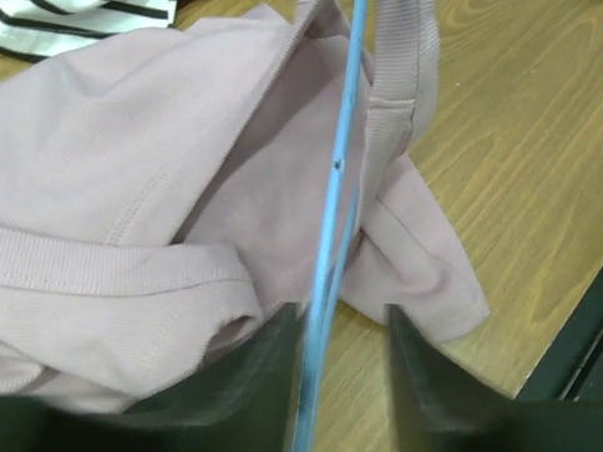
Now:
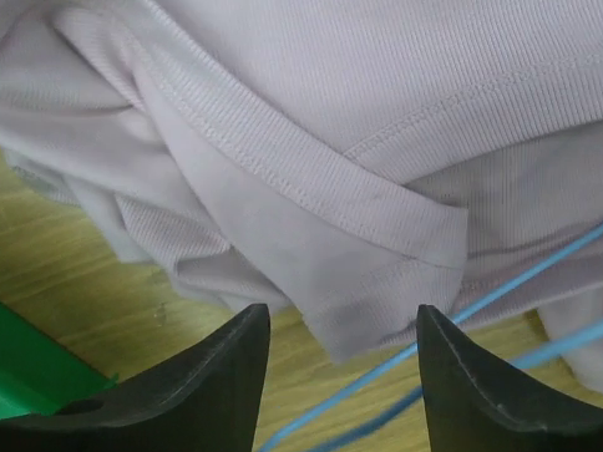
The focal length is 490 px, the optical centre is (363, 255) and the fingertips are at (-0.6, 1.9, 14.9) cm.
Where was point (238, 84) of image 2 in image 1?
out of view
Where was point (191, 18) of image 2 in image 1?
out of view
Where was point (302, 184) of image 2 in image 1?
[77, 278]
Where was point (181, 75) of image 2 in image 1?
out of view
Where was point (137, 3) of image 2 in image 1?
out of view
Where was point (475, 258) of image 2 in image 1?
[267, 280]
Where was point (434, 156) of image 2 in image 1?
[173, 213]
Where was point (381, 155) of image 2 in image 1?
[135, 231]
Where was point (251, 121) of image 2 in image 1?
[10, 249]
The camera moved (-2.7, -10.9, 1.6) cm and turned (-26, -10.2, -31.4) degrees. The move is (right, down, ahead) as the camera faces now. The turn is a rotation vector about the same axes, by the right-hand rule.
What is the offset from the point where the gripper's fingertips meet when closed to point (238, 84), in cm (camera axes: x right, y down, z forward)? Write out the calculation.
Same point in image 1: out of view, so can't triangulate
Depth by eye ≈ 16.2 cm
Right of the camera = (x - centre x) × depth / focal length = (238 - 363) × 16.2 / 490 = -4.1 cm
Down from the camera = (y - centre y) × depth / focal length = (84 - 255) × 16.2 / 490 = -5.7 cm
From the fingertips = (right, down, depth) - fingertips = (-4.1, -5.7, 16.2) - (-0.6, 1.9, 14.9) = (-3.5, -7.6, 1.3) cm
Would the fingertips close on that exact spot? no
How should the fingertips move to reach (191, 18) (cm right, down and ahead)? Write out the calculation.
Same point in image 1: out of view, so can't triangulate
Depth by eye ≈ 16.6 cm
Right of the camera = (x - centre x) × depth / focal length = (191 - 363) × 16.6 / 490 = -5.8 cm
Down from the camera = (y - centre y) × depth / focal length = (18 - 255) × 16.6 / 490 = -8.0 cm
From the fingertips = (right, down, depth) - fingertips = (-5.8, -8.0, 16.6) - (-0.6, 1.9, 14.9) = (-5.2, -9.9, 1.7) cm
Would the fingertips close on that exact spot? no
